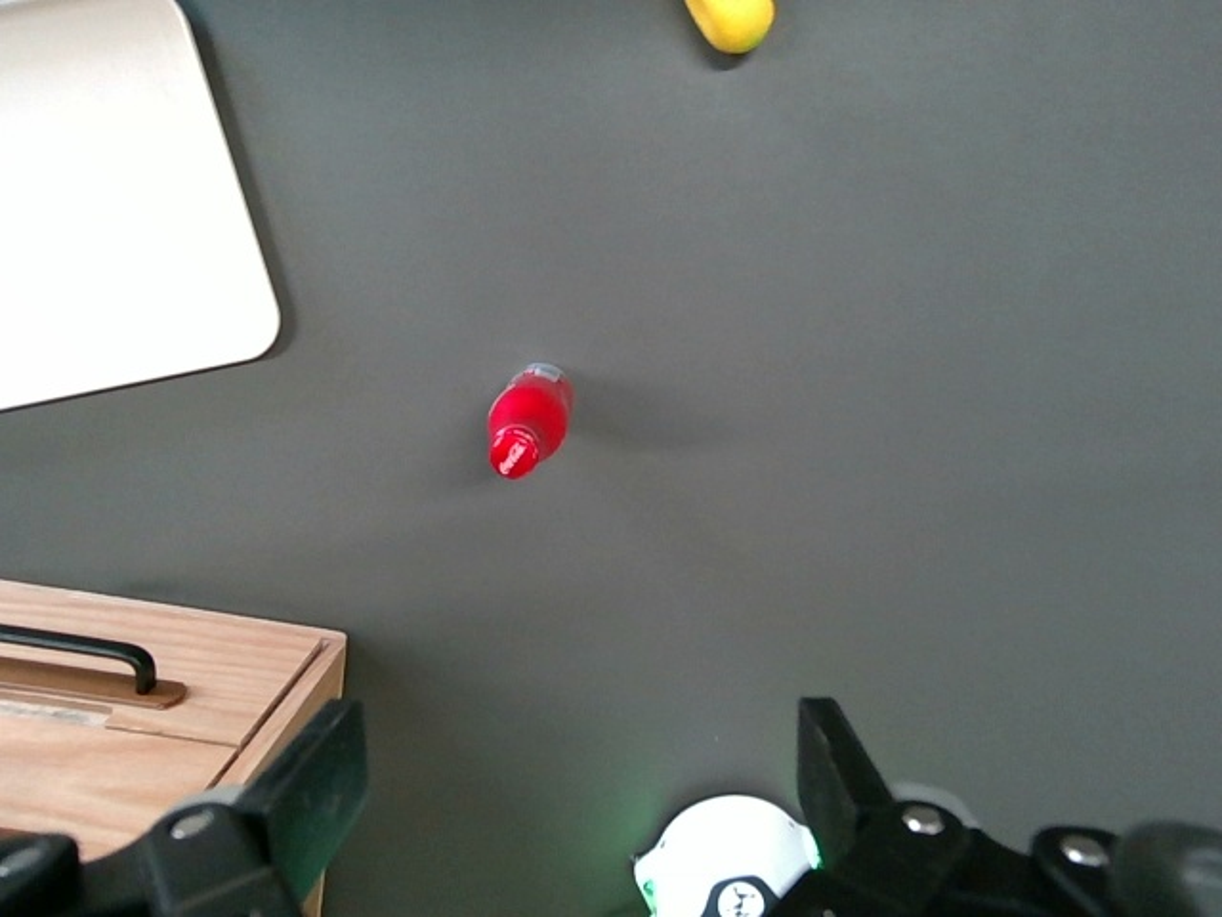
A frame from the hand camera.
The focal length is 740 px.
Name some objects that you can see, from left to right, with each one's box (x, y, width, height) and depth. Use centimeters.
- wooden box: [0, 581, 346, 279], 46.7 cm
- silver laptop: [0, 0, 279, 409], 53.6 cm
- red bottle: [487, 363, 86, 117], 46.4 cm

